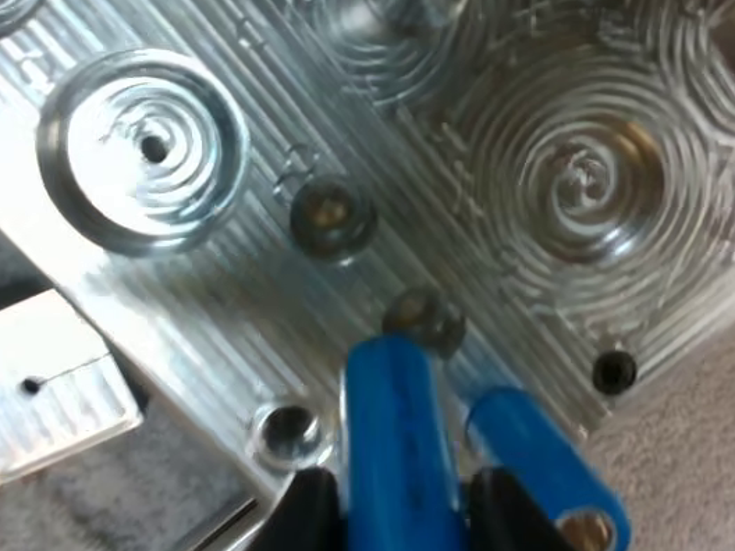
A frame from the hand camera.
Input: Depth to the blue cylinder at x=390, y=427, please. Roughly is fine. Reply in plain English.
Output: Roughly 12cm from the viewpoint.
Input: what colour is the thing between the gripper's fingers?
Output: it's blue.
Input: So how far is the point at x=647, y=242 from the point at x=397, y=487? Roughly is fine. Reply in plain English.
Output: It comes to 10cm.
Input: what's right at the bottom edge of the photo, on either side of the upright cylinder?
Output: the dark gripper fingers
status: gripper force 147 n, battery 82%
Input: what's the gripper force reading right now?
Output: the gripper force is 147 n.
Input: Can you tell if the point at x=647, y=242 is closer to the camera than the point at x=397, y=487? Yes or no?
Output: no
Input: Are the camera and the point at x=595, y=529 less than 8.8cm apart? Yes or no?
Output: no
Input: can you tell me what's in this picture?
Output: a close-up from a gripper camera shows two blue cylinders over a shiny machined metal plate with round recesses and holes, with another metal piece off to the left.
